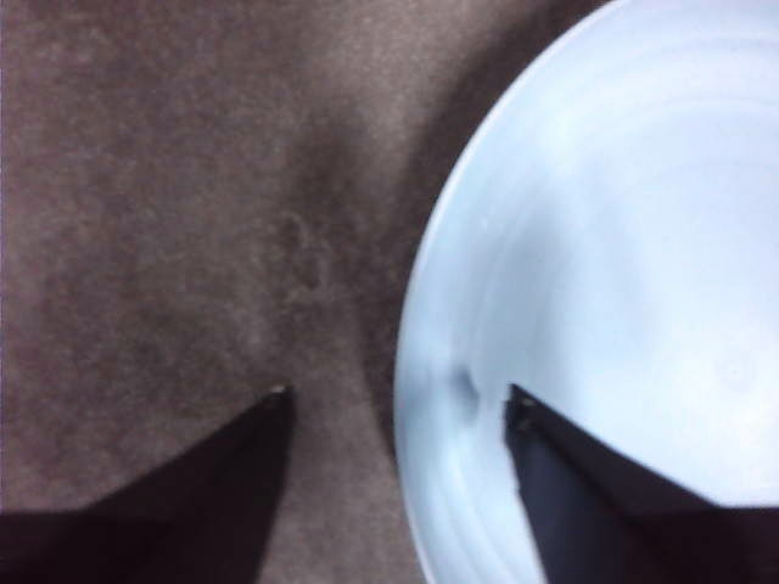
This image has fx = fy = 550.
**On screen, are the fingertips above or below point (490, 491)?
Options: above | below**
above

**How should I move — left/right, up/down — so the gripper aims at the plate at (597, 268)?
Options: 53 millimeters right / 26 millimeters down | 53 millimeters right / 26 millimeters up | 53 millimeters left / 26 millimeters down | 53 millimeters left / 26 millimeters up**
53 millimeters right / 26 millimeters up

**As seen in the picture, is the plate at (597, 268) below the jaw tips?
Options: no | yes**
no

